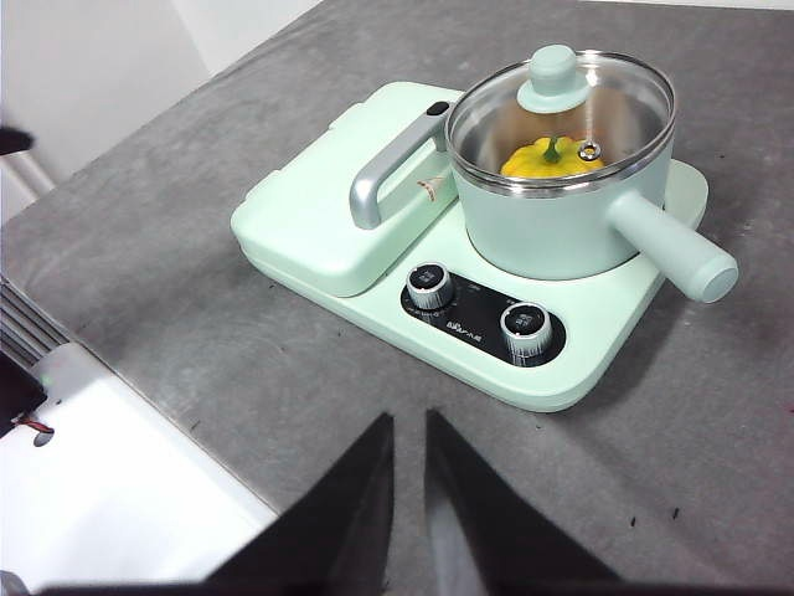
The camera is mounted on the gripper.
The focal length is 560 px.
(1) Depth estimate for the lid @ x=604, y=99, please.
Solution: 40.3 cm, roughly.
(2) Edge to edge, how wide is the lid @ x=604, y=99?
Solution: 9.7 cm wide.
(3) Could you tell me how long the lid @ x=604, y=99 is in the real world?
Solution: It's about 15.2 cm long.
